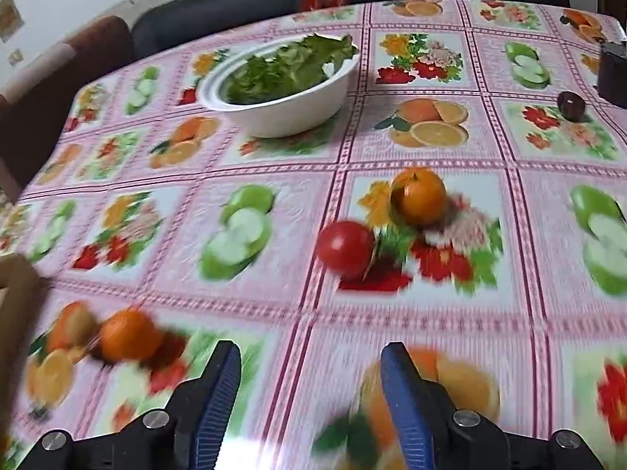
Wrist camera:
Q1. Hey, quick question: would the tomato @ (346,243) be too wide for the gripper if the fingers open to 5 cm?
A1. No

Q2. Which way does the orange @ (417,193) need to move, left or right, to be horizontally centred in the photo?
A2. left

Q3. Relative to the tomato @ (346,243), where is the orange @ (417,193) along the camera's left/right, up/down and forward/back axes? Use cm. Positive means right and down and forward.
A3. [4.1, -2.8, 0.6]

